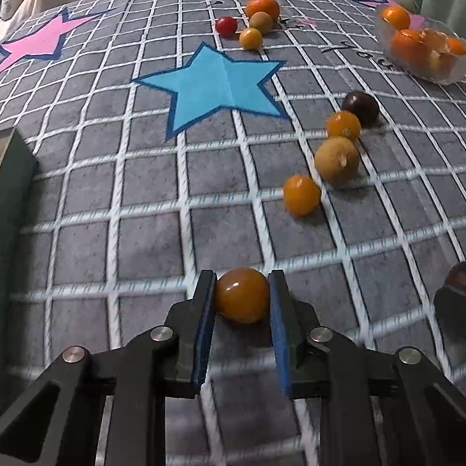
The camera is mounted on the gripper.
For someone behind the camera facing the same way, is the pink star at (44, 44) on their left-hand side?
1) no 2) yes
2)
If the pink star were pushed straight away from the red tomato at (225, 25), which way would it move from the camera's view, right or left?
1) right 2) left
2)
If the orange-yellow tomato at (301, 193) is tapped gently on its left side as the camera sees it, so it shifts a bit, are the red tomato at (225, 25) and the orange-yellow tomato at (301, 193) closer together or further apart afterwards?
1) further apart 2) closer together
1)
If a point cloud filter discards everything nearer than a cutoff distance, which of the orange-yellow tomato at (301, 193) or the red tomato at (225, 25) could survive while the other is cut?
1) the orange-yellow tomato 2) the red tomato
2)
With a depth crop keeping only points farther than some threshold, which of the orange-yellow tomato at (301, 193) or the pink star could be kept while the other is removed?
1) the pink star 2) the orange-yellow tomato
1)
